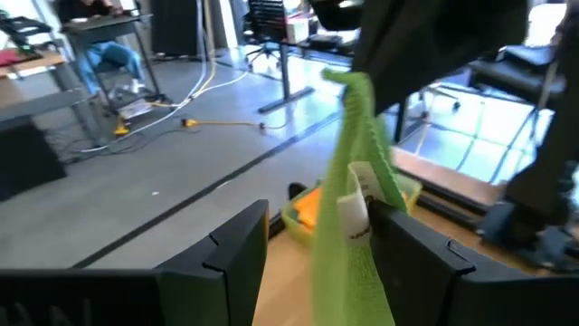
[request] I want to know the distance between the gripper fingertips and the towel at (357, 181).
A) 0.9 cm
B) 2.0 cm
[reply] B
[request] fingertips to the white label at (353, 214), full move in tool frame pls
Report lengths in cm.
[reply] Right by 1.0 cm; up by 0.7 cm; back by 1.0 cm.
